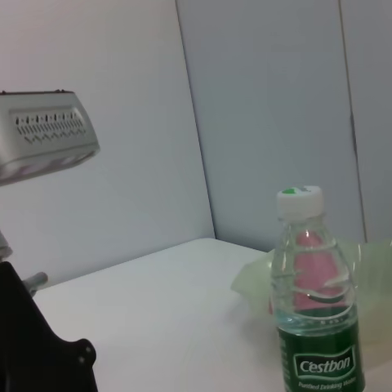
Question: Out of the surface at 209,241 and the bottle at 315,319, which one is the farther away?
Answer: surface at 209,241

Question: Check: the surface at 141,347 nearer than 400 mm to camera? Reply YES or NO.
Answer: NO

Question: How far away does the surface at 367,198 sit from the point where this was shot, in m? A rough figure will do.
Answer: 0.63

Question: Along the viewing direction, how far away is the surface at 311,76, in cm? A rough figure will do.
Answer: 66

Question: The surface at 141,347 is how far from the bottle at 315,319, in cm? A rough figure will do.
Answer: 27

